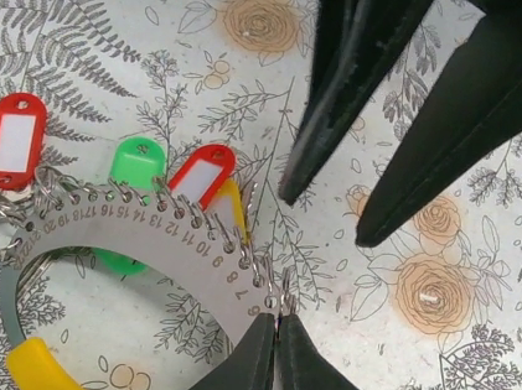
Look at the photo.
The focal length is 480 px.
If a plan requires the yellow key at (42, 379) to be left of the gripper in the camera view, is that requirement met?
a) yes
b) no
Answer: a
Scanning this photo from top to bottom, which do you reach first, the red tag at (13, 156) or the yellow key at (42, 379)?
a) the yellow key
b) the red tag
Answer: b
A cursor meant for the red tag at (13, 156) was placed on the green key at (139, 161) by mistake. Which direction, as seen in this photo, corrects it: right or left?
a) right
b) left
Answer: b
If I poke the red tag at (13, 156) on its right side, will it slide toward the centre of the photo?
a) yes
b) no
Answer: b
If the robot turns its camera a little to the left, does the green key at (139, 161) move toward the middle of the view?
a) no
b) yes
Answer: b
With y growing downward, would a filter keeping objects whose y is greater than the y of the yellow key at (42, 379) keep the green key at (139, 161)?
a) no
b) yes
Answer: a
